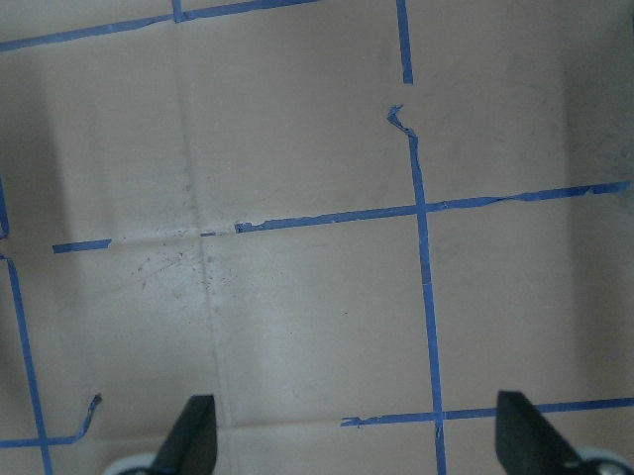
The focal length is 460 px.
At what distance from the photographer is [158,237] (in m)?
0.532

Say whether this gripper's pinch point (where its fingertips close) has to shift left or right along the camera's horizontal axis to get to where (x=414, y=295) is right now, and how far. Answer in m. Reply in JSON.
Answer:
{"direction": "right", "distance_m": 0.092}

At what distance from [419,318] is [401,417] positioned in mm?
120

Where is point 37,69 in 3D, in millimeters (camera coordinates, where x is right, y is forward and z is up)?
(-328, 522, 189)

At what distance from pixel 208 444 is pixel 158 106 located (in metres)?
0.458

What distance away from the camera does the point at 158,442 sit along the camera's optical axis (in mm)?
559

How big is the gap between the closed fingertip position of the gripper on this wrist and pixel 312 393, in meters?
0.398

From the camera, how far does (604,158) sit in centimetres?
48.3

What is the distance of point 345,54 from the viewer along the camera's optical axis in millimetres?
493

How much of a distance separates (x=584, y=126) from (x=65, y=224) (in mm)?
591

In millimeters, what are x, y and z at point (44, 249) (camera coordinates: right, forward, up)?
(-333, 545, -19)

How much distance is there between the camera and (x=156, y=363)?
54.8 centimetres

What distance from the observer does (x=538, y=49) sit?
1.565 ft

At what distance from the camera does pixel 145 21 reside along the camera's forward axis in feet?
1.661

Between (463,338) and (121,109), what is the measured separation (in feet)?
1.528

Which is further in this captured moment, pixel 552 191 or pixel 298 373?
pixel 298 373

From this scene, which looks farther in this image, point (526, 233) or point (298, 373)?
point (298, 373)

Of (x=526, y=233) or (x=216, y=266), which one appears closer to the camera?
(x=526, y=233)

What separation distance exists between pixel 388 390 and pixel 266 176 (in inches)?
11.11

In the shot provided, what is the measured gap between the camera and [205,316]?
0.537m

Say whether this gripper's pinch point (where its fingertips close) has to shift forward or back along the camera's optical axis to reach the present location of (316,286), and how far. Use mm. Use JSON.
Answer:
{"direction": "forward", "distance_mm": 363}

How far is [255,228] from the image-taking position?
0.521m

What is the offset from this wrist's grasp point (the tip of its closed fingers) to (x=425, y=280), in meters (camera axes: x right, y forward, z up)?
(0.104, 0.352, 0.008)

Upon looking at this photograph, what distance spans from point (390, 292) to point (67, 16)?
47.9cm

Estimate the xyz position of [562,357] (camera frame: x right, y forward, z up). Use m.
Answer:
(0.266, 0.508, -0.137)
